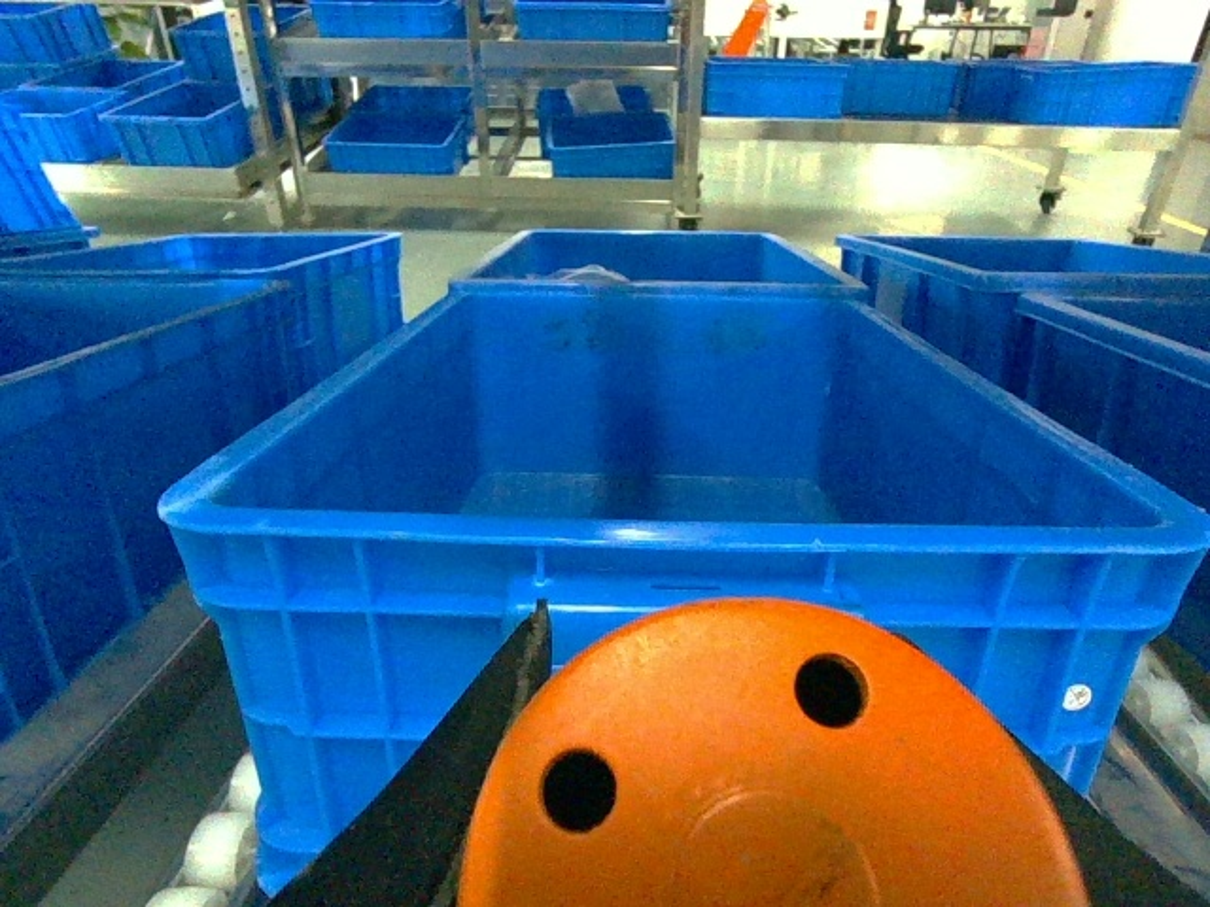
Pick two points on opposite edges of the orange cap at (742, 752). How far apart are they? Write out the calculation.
Physical span ≈ 4.8 cm
Edges: (496, 752), (1023, 752)
Span in pixels = 1023 − 496 = 527 px
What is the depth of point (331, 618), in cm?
23.1
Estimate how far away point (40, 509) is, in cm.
36.7
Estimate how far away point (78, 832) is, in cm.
32.0
